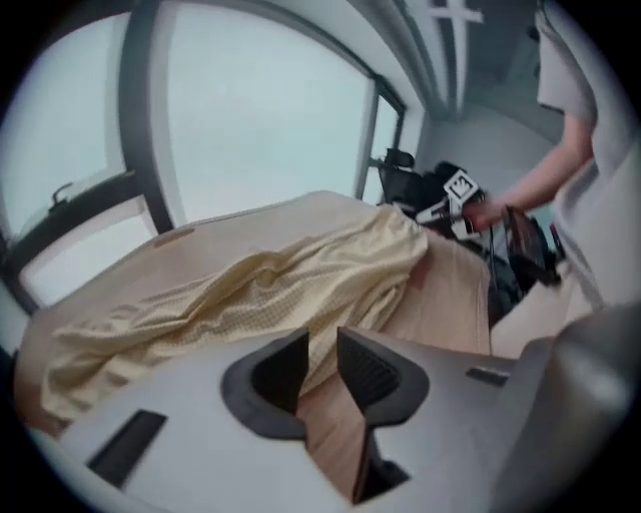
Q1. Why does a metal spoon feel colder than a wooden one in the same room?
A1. Metal conducts heat away from your hand faster than wood does.

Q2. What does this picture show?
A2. A wide-angle view past a gripper's dark jaws shows a crumpled pale yellow cloth on a beige surface beside bright windows, with a person's arm reaching toward some dark equipment on the right.

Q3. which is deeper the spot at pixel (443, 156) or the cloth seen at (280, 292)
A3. The spot at pixel (443, 156), I'd say.

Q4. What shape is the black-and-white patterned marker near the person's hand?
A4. Roughly square

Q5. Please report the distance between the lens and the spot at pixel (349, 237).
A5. Around 359 mm.

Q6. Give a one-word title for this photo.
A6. Workspace

